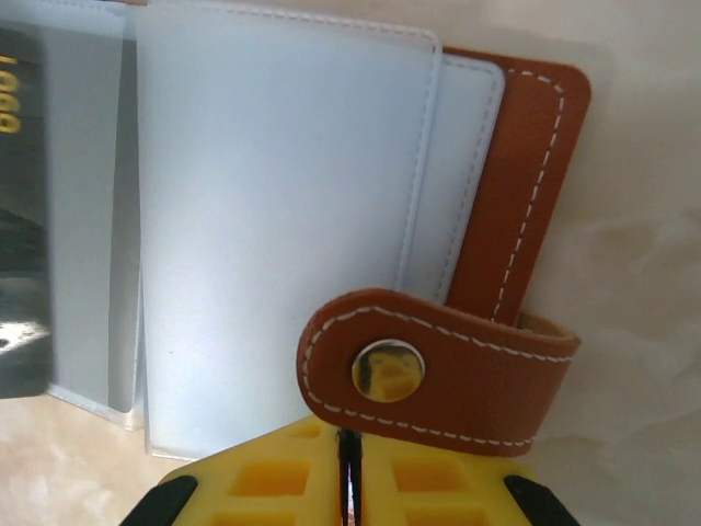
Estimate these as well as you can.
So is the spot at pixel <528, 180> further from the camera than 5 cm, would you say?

Yes

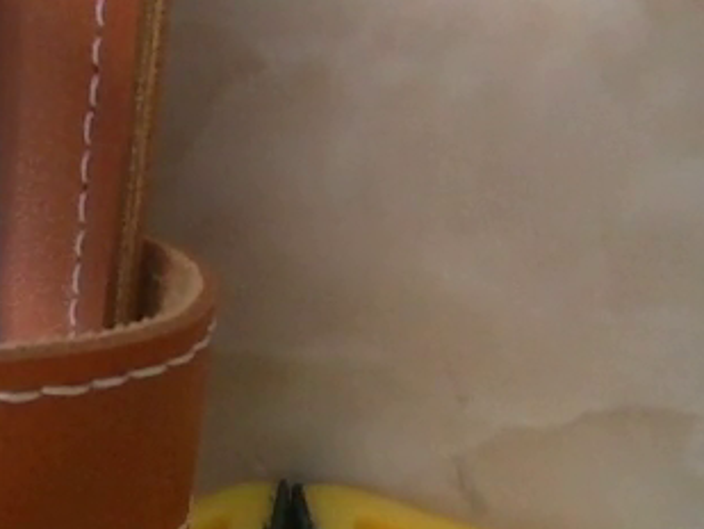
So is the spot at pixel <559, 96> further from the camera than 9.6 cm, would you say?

No

